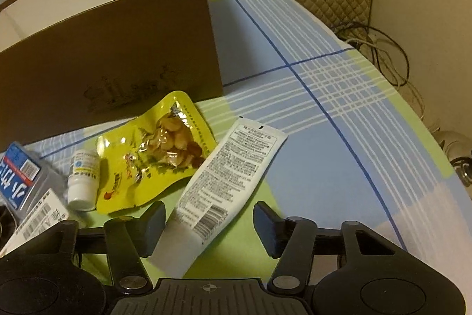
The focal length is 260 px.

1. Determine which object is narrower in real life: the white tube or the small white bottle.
small white bottle
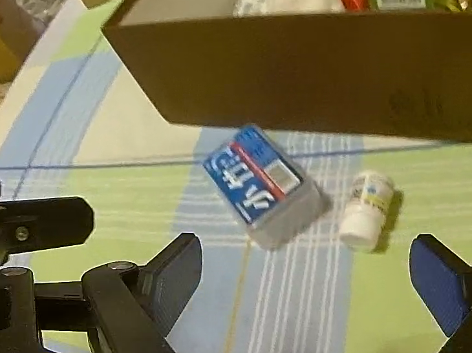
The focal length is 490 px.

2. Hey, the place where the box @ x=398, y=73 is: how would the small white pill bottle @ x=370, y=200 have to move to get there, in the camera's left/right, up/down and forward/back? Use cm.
1.8 right, 8.0 up and 0.3 back
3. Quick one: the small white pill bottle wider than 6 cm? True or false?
false
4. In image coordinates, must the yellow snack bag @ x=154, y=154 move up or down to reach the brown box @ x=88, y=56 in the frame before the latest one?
up
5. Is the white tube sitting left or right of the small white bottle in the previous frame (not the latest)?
right
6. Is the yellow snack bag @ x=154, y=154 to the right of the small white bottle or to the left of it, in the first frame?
right
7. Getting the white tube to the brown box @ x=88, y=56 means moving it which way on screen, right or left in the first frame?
left
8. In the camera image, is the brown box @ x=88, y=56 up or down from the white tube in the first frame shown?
up
